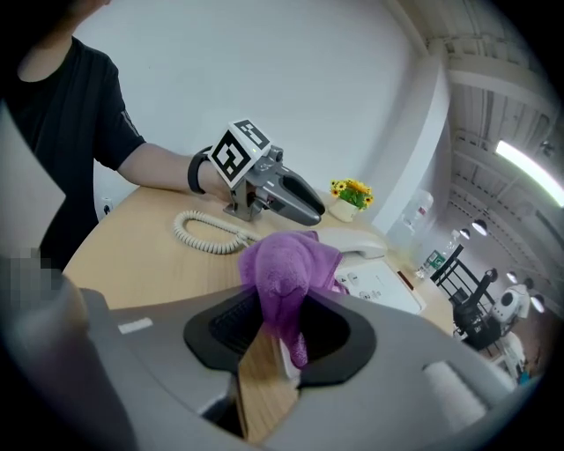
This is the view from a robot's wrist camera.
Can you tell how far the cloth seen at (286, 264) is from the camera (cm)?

9.1 cm

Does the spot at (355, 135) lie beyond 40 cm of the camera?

yep

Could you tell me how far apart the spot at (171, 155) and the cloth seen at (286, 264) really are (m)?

0.324 m

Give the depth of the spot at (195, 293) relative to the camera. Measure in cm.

11.3 cm

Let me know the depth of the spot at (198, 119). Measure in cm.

51.5 cm

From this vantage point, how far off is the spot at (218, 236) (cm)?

19.2 cm

